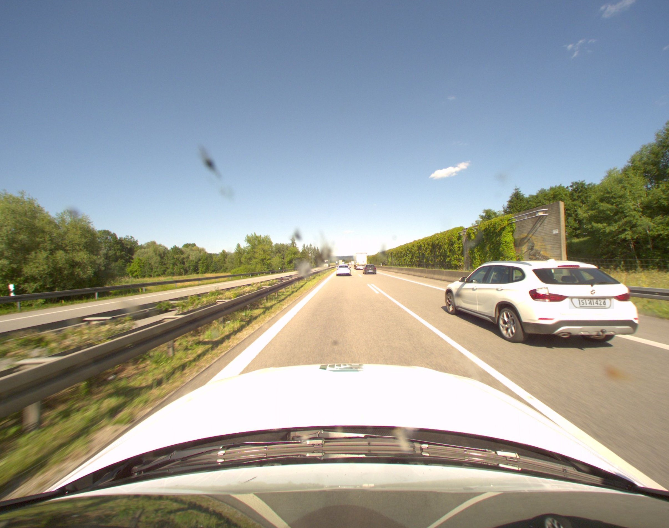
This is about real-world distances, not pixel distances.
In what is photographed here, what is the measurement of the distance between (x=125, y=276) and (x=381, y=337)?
40.3 metres

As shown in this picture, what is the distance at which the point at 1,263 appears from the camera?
24.6 metres

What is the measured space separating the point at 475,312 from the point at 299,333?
4.15 metres

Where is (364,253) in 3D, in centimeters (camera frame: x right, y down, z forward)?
(723, -241, 6274)

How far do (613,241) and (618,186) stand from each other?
843 centimetres

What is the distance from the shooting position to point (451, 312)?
7.91 metres

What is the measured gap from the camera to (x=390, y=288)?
15563 millimetres

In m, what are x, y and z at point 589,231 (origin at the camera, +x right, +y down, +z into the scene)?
(34.14, -4.26, 35.45)

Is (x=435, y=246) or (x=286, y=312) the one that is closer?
(x=286, y=312)

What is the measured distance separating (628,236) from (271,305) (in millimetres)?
41355

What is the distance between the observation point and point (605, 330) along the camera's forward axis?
3.49 metres

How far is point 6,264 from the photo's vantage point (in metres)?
25.0

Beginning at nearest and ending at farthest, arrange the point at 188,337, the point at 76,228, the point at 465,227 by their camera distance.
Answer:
the point at 188,337, the point at 465,227, the point at 76,228

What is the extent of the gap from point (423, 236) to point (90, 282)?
39591 millimetres

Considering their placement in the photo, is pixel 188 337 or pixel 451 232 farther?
pixel 451 232

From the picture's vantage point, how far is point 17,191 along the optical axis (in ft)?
98.5

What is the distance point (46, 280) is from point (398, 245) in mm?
48076

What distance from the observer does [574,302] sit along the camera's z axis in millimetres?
3730

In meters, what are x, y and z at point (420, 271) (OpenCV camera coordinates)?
(9.71, 0.85, 30.08)

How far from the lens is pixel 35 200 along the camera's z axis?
1148 inches

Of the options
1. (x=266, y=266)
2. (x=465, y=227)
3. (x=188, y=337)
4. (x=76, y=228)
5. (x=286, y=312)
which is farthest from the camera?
(x=266, y=266)

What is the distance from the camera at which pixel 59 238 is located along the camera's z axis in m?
28.2

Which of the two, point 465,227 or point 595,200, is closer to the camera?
point 465,227
